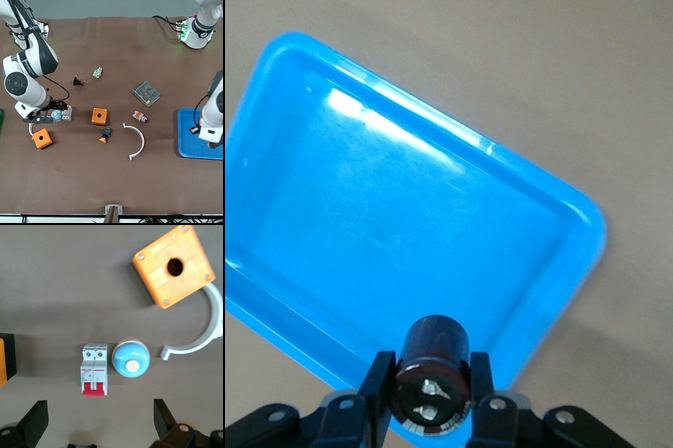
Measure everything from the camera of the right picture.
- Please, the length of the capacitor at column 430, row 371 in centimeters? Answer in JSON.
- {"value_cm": 5}
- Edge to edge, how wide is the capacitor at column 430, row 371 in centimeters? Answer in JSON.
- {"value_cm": 3}
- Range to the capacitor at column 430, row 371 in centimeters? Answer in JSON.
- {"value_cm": 13}
